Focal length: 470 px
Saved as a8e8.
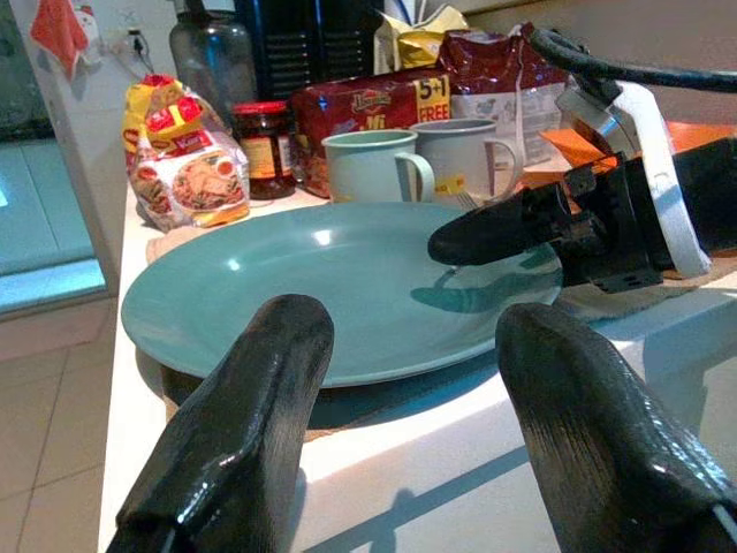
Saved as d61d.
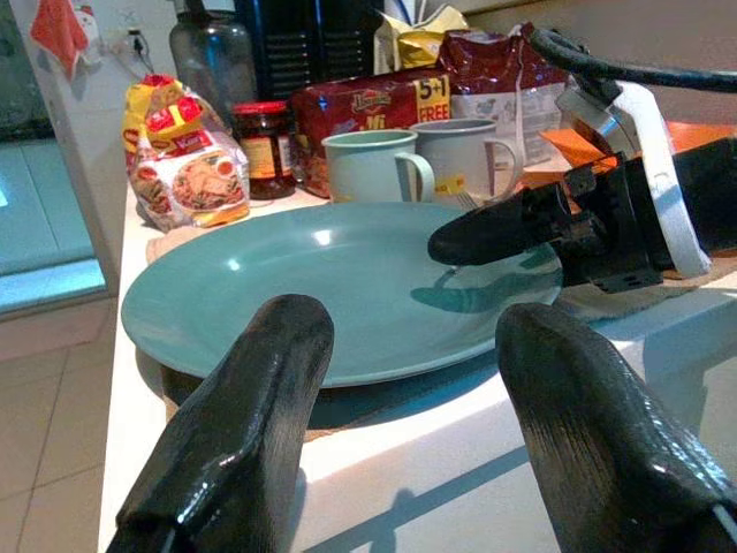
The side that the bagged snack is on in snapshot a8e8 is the left.
